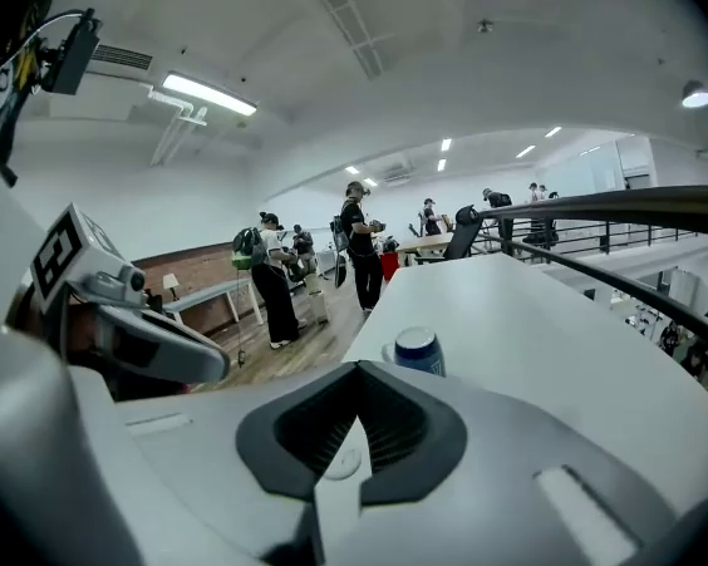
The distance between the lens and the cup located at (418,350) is 0.22 meters.
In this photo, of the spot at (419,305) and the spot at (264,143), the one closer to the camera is the spot at (419,305).
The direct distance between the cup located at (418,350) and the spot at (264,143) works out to 4.32 meters.
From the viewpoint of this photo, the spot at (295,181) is 3.03 meters away.
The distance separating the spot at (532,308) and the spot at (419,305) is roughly 0.31 meters.
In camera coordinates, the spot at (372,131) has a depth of 2.31 meters.
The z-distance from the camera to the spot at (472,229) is 1.39 meters.
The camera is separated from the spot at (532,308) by 0.35 meters.
